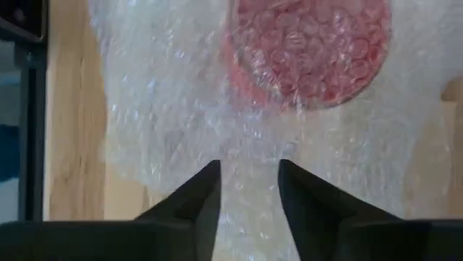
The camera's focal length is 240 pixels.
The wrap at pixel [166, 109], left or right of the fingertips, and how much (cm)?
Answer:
left 6.8 cm
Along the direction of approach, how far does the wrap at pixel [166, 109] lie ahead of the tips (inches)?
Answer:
4.2 in
